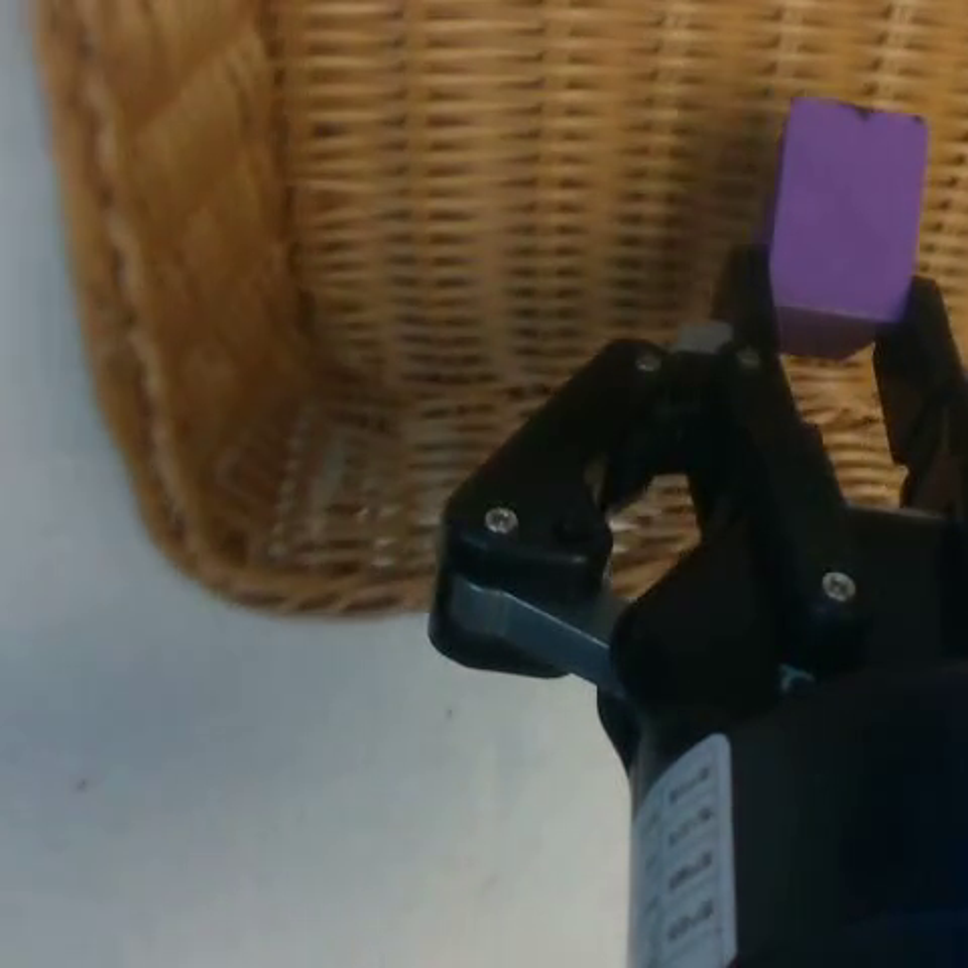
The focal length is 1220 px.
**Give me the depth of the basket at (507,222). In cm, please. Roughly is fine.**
It's about 28 cm away.

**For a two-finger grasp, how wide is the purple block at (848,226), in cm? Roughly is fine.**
3 cm

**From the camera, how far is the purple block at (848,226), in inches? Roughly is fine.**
Around 9 in.

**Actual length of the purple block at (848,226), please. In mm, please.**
That's around 46 mm.

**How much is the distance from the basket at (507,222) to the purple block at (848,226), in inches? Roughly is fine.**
About 4 in.

